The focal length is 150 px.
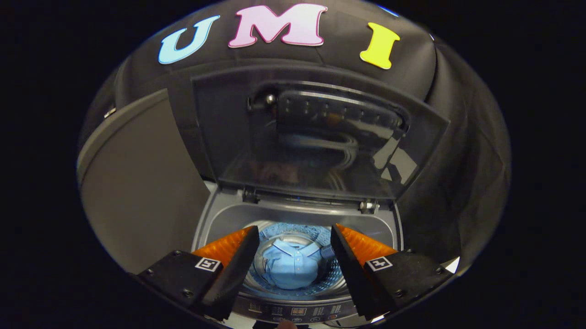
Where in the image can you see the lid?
[316,137]

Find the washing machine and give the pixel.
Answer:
(297, 214)

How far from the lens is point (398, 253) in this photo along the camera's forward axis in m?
0.07

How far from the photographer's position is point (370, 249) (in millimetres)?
93

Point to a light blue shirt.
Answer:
(291, 268)

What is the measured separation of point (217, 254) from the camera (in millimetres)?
84
